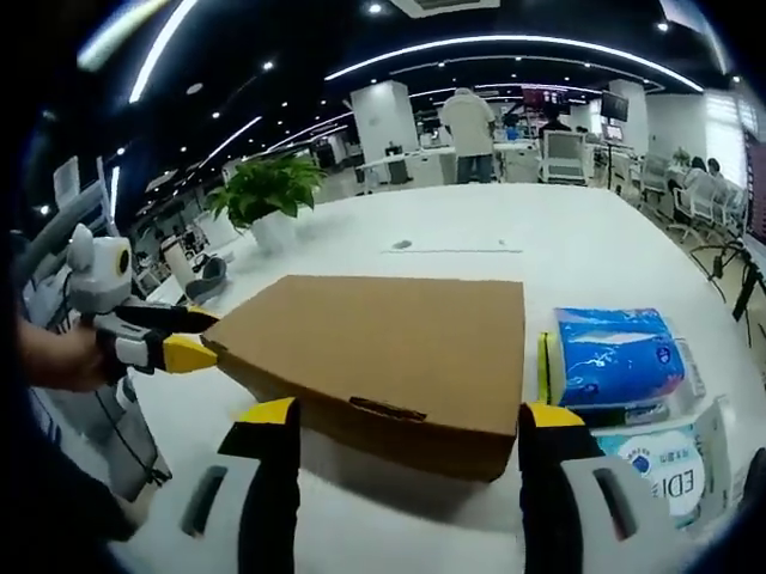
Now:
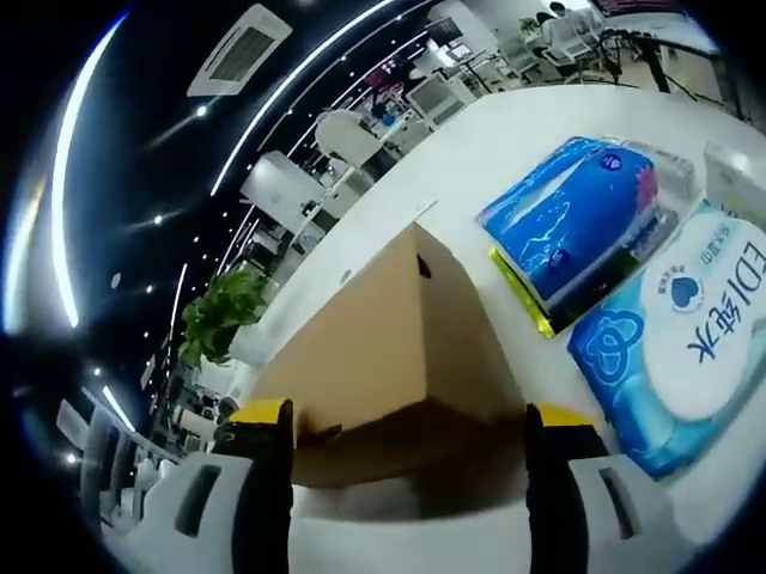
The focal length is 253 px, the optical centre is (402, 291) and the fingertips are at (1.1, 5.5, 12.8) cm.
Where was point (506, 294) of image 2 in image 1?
[534, 372]
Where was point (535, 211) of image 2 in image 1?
[598, 345]
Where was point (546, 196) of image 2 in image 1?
[611, 342]
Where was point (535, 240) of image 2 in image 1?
[584, 363]
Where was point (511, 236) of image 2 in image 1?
[573, 348]
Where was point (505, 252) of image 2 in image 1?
[561, 354]
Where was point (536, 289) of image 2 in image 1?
[563, 395]
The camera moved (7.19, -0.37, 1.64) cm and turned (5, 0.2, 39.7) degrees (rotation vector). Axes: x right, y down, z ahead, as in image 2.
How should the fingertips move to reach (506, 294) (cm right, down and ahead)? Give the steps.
Same point in image 1: (534, 372)
Lens distortion: too large to triangulate
Depth by eye ≈ 20.6 cm
Right of the camera ≈ 9.0 cm
Down from the camera ≈ 0.3 cm
Offset = (right, down, depth) − fingertips = (9.0, 0.3, 20.6) − (1.1, 5.5, 12.8) = (7.9, -5.2, 7.8) cm
Is that point where the fingertips would close? no
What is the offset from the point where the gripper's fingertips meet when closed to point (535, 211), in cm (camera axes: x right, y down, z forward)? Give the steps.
Same point in image 1: (598, 345)
Lens distortion: too large to triangulate
Depth by eye ≈ 14.6 cm
Right of the camera ≈ 8.9 cm
Down from the camera ≈ -5.4 cm
Offset = (right, down, depth) − fingertips = (8.9, -5.4, 14.6) − (1.1, 5.5, 12.8) = (7.8, -10.9, 1.8) cm
Is that point where the fingertips would close? no
